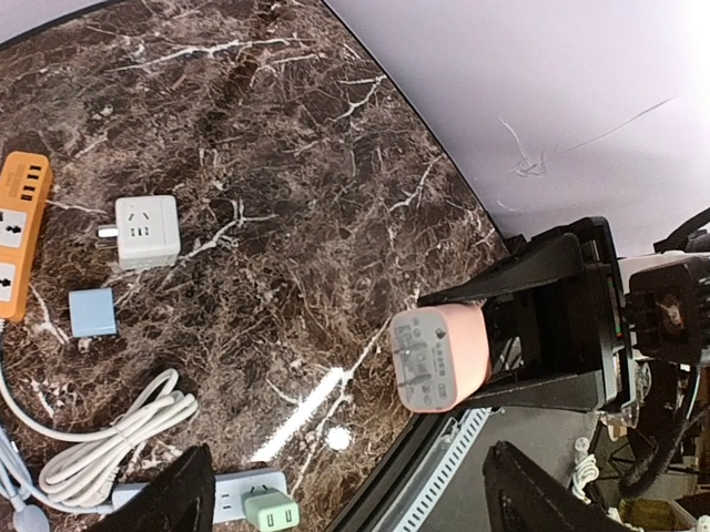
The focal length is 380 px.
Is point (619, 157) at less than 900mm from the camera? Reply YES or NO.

YES

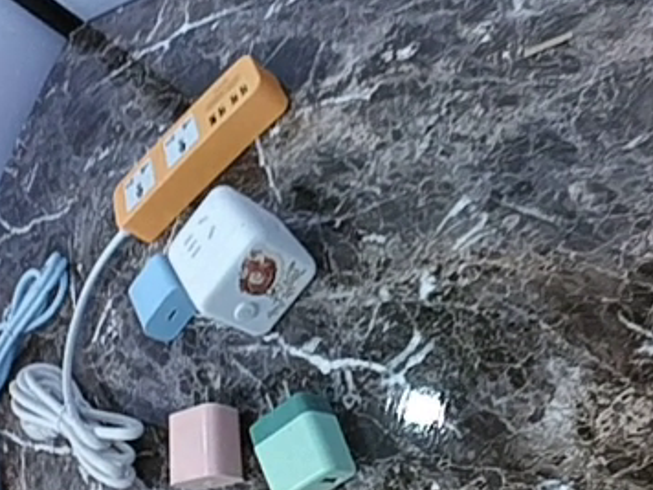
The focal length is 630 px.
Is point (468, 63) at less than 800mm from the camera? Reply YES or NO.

YES

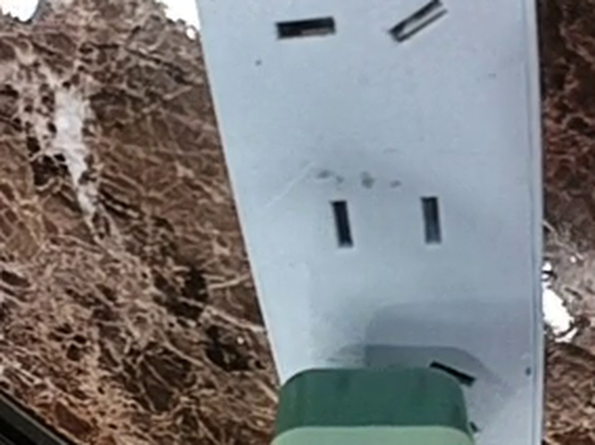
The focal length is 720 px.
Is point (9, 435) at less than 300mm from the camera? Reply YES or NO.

YES

